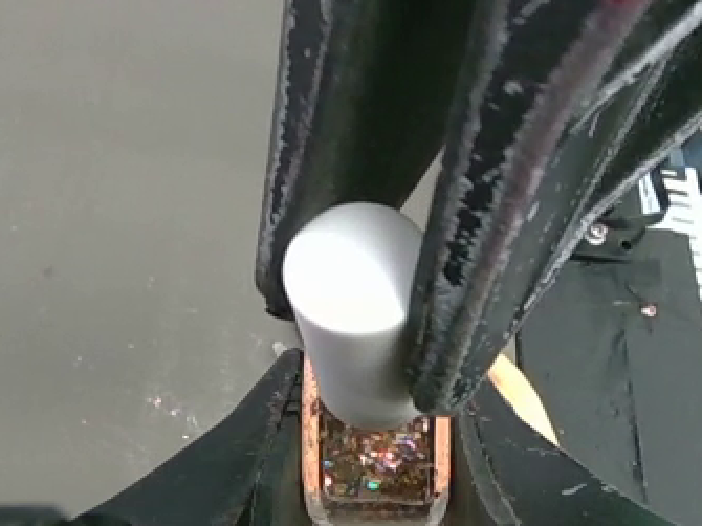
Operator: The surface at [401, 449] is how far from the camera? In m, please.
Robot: ~0.114 metres
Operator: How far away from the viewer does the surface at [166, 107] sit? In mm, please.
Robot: ~457 millimetres
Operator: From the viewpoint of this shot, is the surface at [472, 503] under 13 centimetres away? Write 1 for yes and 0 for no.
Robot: 1
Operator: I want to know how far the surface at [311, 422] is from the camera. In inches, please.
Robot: ~4.6 inches
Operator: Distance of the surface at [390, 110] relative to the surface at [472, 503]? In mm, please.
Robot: ~44 millimetres
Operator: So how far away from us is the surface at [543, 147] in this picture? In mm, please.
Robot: ~66 millimetres
